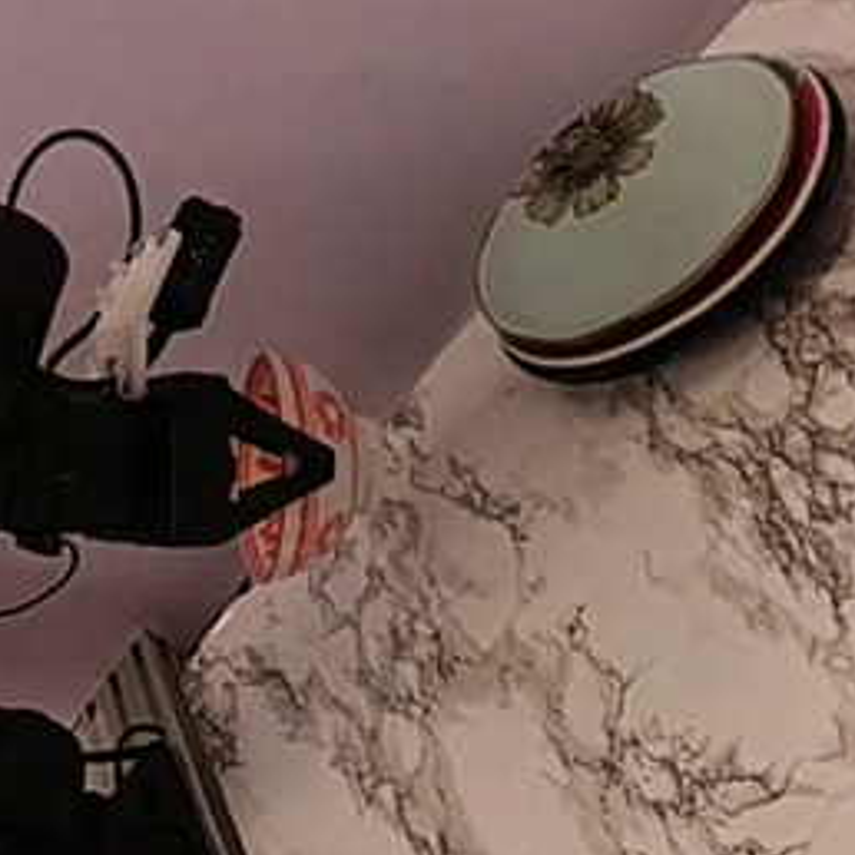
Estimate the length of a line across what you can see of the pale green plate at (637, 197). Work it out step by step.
True size ≈ 20.0 cm
Opposite edges: (485, 317), (786, 83)
Size in the image = √((786 - 485)² + (317 - 83)²) = 381 px
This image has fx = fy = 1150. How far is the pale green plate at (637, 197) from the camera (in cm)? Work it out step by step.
Distance = focal length · true size / size in the image = 1150 · 20.0 / 381 = 60.4 cm
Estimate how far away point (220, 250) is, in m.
0.46
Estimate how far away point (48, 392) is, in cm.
39.0
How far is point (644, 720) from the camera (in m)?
0.45
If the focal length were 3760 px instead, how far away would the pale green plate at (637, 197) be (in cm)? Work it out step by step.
Distance = focal length · true size / size in the image = 3760 · 20.0 / 381 = 197.4 cm
